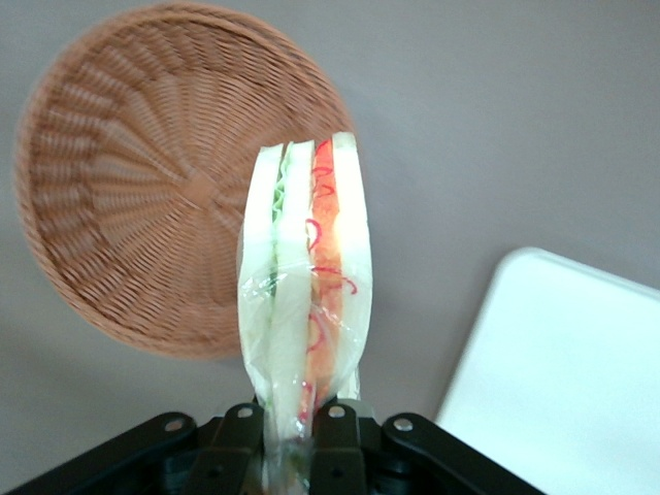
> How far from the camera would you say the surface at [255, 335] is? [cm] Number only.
13.9
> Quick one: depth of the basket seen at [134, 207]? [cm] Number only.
37.7
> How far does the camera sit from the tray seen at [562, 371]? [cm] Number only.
40.4
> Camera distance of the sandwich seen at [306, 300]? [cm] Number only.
14.0
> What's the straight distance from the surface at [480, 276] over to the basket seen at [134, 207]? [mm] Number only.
340
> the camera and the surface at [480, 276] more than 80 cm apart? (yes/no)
No
